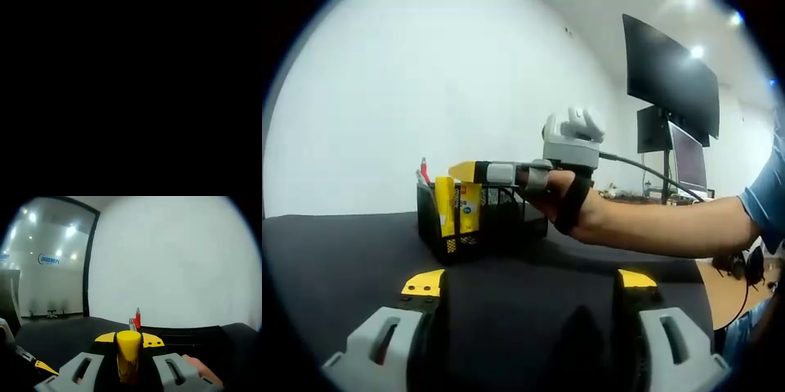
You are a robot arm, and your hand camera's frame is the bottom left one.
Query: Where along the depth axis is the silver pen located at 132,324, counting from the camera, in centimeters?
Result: 19.8 cm.
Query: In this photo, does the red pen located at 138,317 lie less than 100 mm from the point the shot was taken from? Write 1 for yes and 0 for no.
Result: 0
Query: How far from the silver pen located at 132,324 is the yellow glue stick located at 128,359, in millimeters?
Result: 118 mm.
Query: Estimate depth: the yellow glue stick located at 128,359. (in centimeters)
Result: 8.1 cm.
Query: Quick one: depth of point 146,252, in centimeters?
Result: 48.2 cm.
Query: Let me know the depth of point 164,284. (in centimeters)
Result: 42.5 cm.
